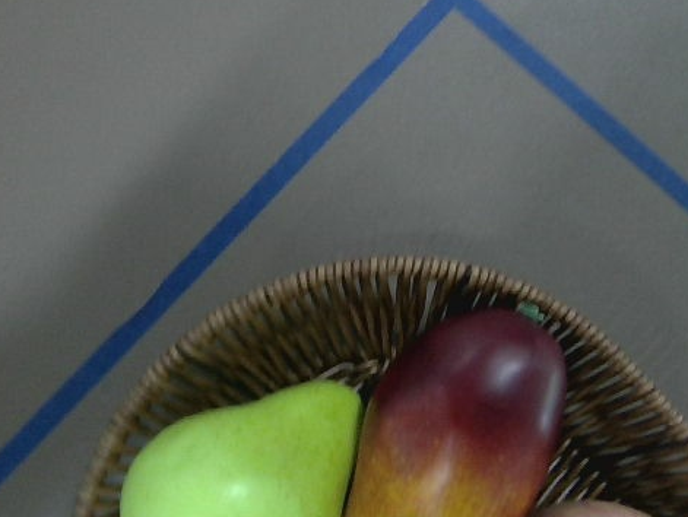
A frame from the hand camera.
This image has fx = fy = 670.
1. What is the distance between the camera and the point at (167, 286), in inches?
approximately 11.4 inches
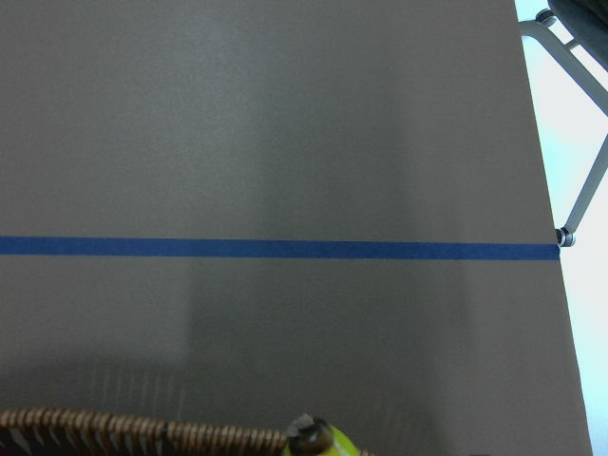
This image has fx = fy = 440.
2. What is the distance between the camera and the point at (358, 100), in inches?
approximately 11.0 inches
